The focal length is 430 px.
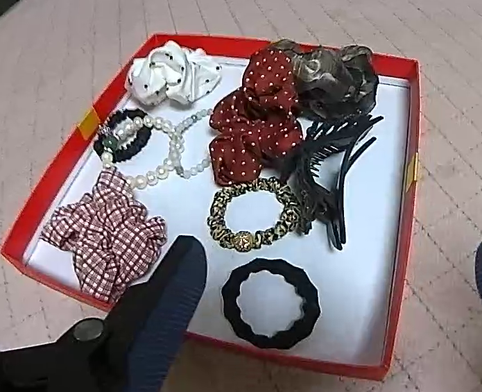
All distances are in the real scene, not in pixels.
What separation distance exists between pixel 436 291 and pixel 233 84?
248mm

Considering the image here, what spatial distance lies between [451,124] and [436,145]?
0.096ft

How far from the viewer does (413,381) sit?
0.21 m

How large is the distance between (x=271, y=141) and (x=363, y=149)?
0.08 metres

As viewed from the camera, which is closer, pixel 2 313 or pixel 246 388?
pixel 246 388

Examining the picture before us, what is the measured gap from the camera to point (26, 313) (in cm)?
28.2

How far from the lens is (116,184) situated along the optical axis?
0.961 feet

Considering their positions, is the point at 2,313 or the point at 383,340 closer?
the point at 383,340

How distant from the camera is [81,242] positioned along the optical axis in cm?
26.3

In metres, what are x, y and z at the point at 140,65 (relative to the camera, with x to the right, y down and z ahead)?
(-0.087, -0.105, 0.340)

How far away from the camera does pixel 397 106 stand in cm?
33.8

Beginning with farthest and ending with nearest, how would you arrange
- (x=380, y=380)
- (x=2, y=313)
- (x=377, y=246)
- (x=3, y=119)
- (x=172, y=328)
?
1. (x=3, y=119)
2. (x=2, y=313)
3. (x=377, y=246)
4. (x=380, y=380)
5. (x=172, y=328)

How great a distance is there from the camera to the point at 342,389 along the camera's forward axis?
218 millimetres

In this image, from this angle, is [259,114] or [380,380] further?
[259,114]

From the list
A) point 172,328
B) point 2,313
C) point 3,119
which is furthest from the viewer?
point 3,119

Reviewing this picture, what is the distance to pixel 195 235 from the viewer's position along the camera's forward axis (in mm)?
290

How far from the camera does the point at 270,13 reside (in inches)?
18.21

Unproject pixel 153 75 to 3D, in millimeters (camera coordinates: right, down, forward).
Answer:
(-75, -95, 337)

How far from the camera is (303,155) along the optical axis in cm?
27.0

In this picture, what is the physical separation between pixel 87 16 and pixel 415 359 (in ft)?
1.83

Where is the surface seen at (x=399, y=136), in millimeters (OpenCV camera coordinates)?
(125, -46, 318)

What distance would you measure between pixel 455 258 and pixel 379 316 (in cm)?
6.8

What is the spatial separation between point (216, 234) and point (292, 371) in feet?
0.33
